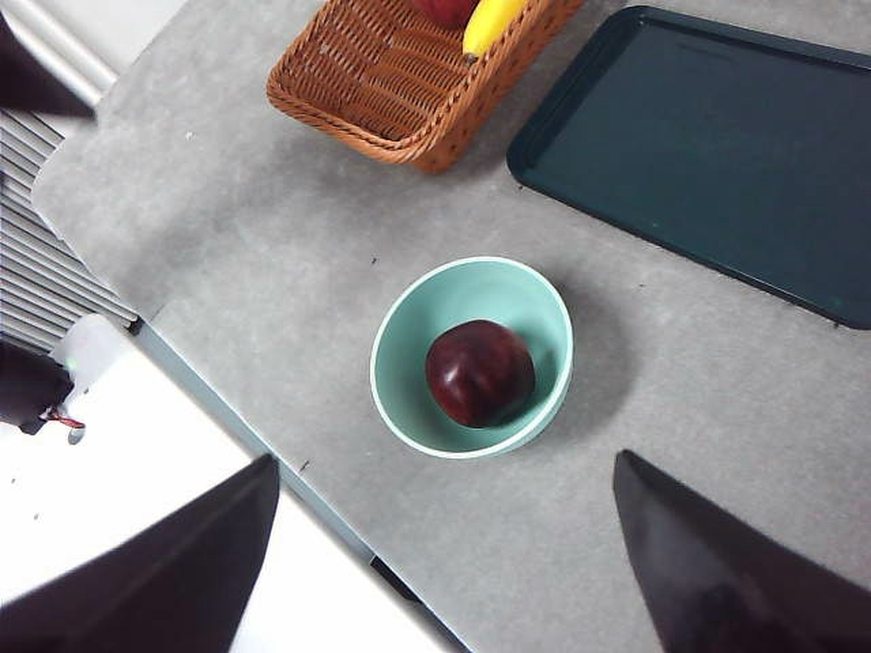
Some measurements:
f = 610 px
- how much further does the gripper need to advance to be level with the flat dark green tray located at (x=708, y=151)
Measure in centimeters. Number only.
= 29.8
- distance left right from fingers to the flat dark green tray located at (x=708, y=151) (centimeters)? Number only. Count right as positive.
= 16.5
- Compute the up-down displacement of the flat dark green tray located at (x=708, y=151) from the gripper's pointing axis in the gripper frame. Measure in centimeters. Number only. Count up as positive.
= 3.3
